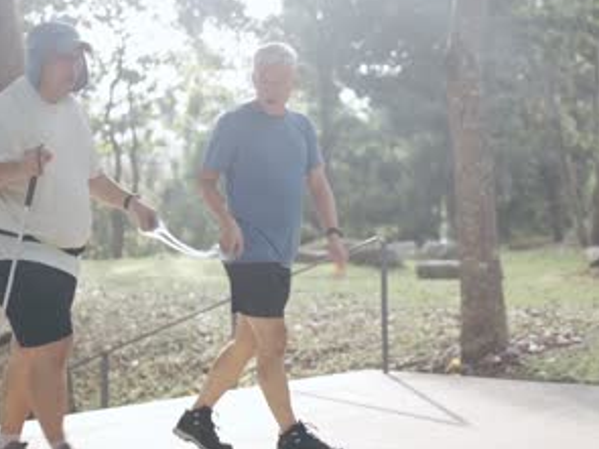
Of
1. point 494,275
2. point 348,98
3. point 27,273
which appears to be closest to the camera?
point 27,273

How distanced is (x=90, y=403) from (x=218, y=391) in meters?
10.9

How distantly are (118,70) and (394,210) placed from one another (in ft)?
39.5

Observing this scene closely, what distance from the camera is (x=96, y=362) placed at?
1948 centimetres

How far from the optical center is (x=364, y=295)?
2196cm

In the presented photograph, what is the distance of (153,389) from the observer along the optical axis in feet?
56.9

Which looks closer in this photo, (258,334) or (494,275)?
(258,334)

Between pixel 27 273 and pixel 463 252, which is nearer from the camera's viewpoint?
pixel 27 273

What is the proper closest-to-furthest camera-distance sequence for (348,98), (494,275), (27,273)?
1. (27,273)
2. (494,275)
3. (348,98)

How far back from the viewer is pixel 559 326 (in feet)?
50.6

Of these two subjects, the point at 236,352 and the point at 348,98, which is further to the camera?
the point at 348,98

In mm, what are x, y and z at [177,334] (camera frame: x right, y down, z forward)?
(-1576, 1427, 19958)

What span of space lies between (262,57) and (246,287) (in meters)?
1.11

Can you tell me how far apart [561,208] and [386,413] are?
43.4m

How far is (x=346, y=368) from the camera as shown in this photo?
15.2 meters

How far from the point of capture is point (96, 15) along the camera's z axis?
45.3 metres

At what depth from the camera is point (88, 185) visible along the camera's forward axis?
23.1ft

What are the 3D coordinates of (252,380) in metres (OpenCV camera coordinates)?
(-0.47, 1.61, 15.74)

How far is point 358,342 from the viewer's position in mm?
16923

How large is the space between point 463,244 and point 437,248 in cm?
2545

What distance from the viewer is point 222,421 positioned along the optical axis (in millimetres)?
8890

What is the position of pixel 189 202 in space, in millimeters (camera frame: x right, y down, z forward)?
(-5368, -1115, 75196)

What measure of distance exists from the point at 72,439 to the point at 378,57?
4264 centimetres
